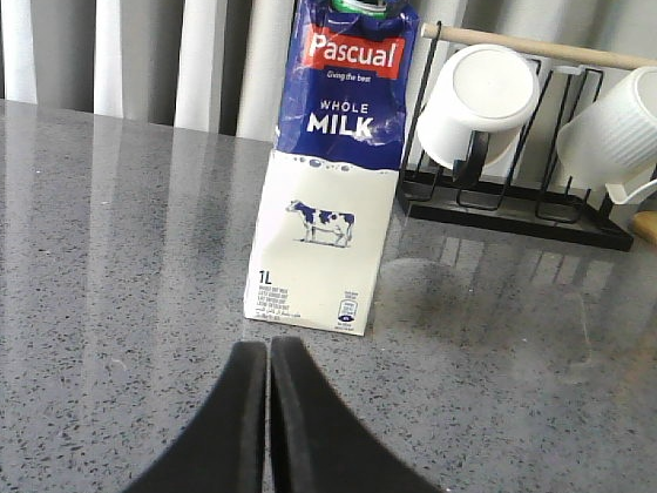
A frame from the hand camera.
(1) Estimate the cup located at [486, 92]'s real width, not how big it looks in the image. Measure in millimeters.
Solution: 85
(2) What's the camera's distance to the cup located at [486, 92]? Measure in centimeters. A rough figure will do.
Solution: 50
